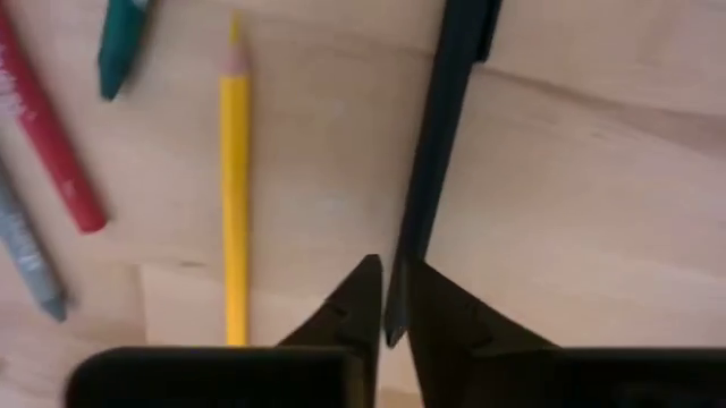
Determine whether the grey crayon @ (27, 261) or the green crayon @ (117, 42) is closer to the gripper's fingertip.
The green crayon is nearest.
Determine whether the black pen or the red crayon @ (48, 129) is closer to the gripper's fingertip.
The black pen is nearest.
lateral/vertical alignment correction for the yellow pencil
Adjust 4.9 cm left and 1.9 cm up.
Measured only along the gripper's pointing direction, how far away from the fingertips is the yellow pencil?
Roughly 1.2 cm.
